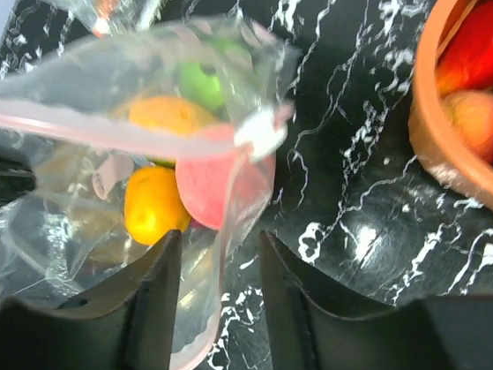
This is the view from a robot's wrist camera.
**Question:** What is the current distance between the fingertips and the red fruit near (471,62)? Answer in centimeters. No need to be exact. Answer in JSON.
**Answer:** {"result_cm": 25}

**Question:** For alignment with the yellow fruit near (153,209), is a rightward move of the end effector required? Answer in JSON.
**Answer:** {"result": false}

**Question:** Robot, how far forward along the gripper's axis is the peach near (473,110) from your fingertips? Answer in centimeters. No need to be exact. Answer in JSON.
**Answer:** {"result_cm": 12}

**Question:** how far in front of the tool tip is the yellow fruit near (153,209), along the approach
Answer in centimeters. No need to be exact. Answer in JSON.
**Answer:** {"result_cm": 9}

